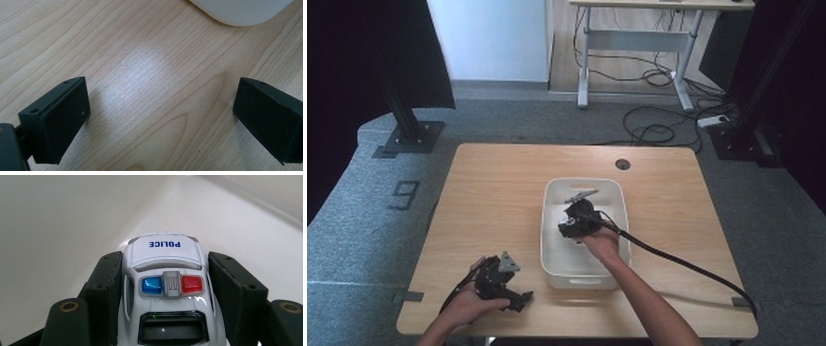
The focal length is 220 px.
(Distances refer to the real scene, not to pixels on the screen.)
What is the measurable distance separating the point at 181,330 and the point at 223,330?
1.8cm

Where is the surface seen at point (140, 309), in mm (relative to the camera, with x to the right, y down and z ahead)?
(-4, 18, 80)

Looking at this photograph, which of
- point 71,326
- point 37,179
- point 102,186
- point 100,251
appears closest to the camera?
point 71,326

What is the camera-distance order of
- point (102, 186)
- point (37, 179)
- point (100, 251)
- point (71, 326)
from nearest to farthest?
point (71, 326) → point (37, 179) → point (102, 186) → point (100, 251)

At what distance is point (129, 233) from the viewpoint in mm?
153

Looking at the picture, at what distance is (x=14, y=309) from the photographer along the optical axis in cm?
10.8

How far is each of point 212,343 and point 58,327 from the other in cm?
5.2

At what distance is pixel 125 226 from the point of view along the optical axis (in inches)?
5.90

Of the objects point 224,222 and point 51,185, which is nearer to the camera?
point 51,185

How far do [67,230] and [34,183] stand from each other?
3.1 cm

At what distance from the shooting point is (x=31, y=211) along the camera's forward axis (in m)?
0.09

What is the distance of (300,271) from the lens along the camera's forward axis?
0.464 feet

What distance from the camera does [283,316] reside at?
0.216ft

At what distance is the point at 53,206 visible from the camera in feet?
0.31

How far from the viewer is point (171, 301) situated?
82 millimetres

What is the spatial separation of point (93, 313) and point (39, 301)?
62mm

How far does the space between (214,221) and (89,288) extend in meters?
0.11

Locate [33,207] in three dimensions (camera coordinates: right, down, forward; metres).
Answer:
(-0.048, -0.022, 0.087)

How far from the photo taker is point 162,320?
0.260ft

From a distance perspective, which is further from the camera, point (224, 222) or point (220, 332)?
point (224, 222)

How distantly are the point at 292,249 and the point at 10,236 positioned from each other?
0.16 m

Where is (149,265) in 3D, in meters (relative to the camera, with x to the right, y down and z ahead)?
(-0.001, 0.002, 0.090)

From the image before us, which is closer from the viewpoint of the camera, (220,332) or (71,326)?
(71,326)
